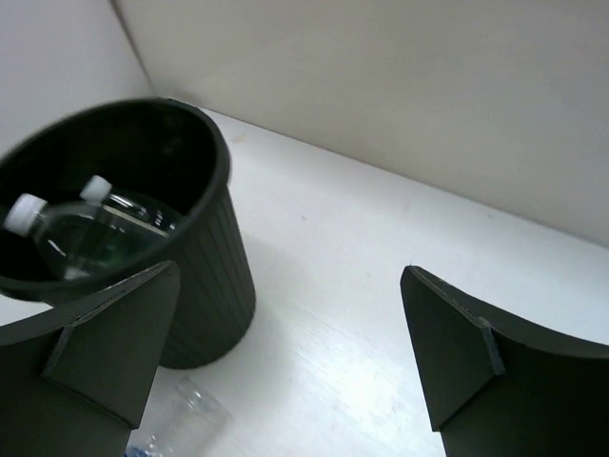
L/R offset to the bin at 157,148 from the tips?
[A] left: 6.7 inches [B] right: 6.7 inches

A

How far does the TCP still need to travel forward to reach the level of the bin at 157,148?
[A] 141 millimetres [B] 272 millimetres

B

